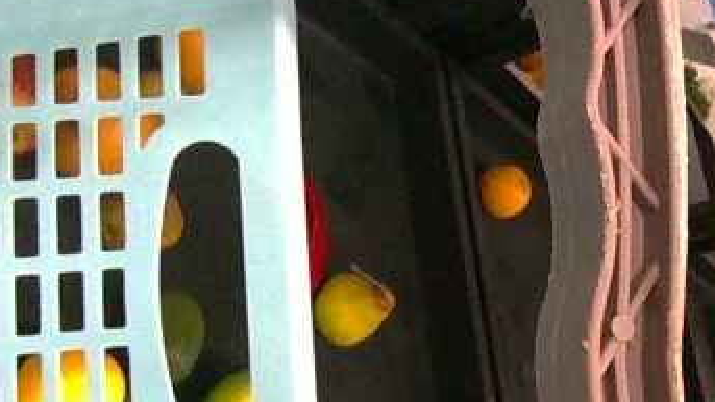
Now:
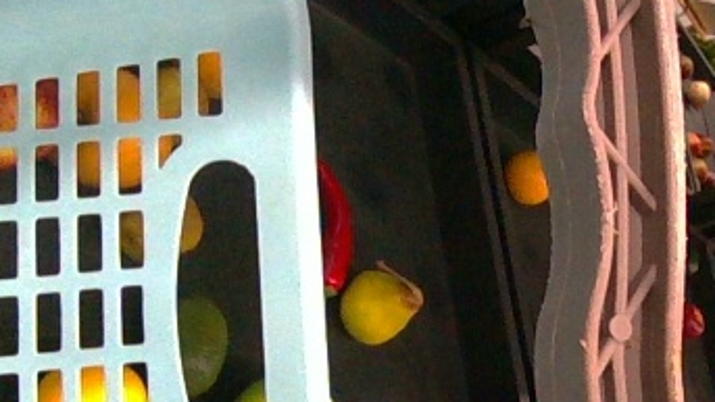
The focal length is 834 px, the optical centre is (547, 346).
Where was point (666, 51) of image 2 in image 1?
moved
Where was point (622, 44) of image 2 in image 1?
moved
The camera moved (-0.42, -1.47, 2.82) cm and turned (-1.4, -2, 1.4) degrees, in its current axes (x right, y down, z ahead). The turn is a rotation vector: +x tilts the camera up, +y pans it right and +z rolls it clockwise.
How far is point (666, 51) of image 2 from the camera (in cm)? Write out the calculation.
Match in image 1: it moved, so can't triangulate
Estimated depth ≈ 9.9 cm
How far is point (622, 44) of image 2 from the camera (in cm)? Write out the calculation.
Match in image 1: it moved, so can't triangulate
Estimated depth ≈ 9.9 cm
